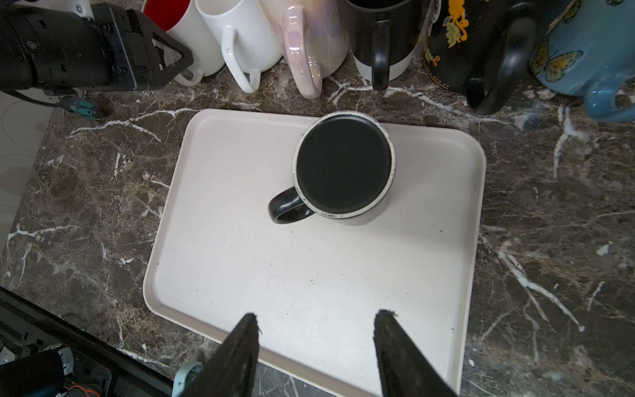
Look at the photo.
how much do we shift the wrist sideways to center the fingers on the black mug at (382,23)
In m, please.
right 0.057 m

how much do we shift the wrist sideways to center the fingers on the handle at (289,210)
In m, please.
left 0.022 m

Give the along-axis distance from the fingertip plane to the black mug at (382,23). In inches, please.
6.4 in

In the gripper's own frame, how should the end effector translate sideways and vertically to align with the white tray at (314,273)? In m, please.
left 0.001 m; down 0.101 m

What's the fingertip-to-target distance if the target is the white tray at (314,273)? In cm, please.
16.4 cm

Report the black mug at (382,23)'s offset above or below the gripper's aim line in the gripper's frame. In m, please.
up 0.124 m

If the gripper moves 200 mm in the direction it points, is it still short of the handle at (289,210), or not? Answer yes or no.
no

